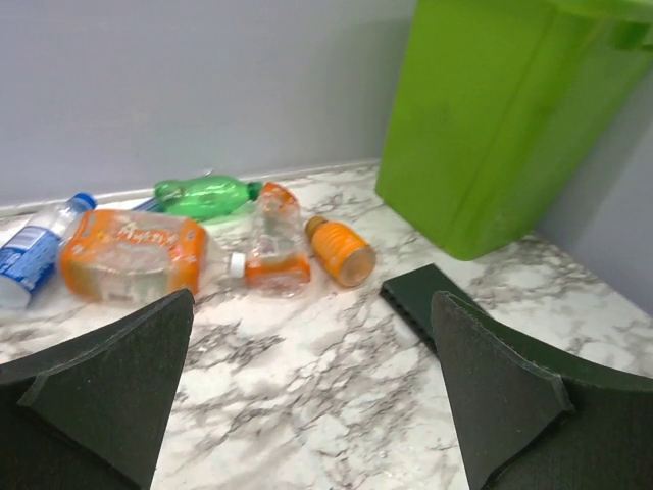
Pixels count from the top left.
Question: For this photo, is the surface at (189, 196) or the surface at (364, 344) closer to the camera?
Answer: The surface at (364, 344)

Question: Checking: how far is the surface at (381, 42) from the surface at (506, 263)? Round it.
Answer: 44 cm

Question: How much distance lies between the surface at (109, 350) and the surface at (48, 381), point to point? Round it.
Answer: 2 cm

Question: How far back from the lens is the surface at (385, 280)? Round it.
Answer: 58 cm

